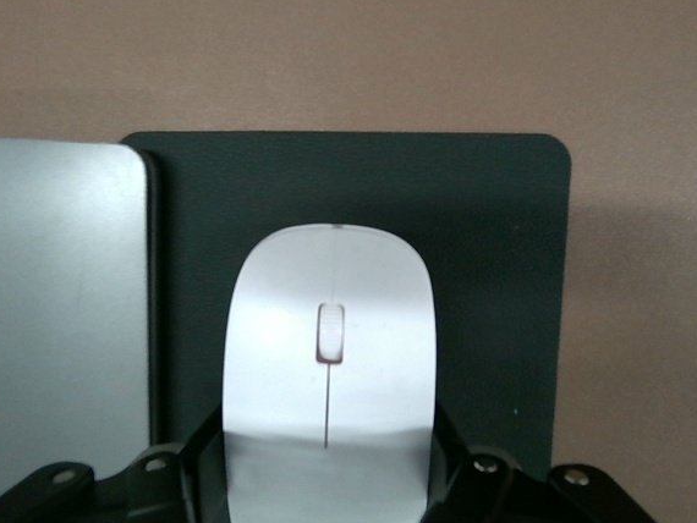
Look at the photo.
Question: how far away is the mouse near (328,379) from the closed laptop near (50,324)
Answer in inches. Answer in JSON.
Answer: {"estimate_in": 4.7}

Question: Roughly how far is the spot at (625,367) from the spot at (333,235) in the actual scene, in inches? Answer in JSON.
Answer: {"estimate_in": 5.1}

Question: Out of the closed laptop near (50,324) and the mouse near (328,379), which one is the farther away? Answer in JSON.
Answer: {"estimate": "closed laptop"}

